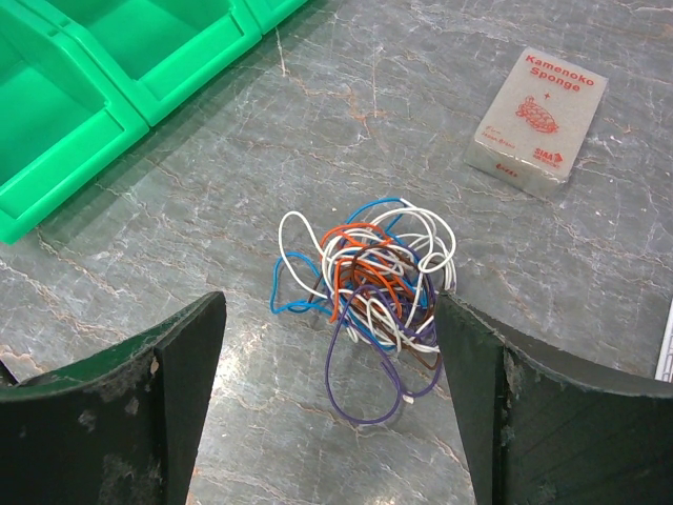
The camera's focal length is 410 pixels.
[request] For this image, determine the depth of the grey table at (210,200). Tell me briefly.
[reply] Around 29.9 centimetres.
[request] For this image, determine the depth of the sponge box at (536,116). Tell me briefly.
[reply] Around 29.5 centimetres.
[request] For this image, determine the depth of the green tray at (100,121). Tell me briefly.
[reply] Around 27.3 centimetres.
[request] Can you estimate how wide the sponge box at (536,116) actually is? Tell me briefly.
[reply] About 6.8 centimetres across.
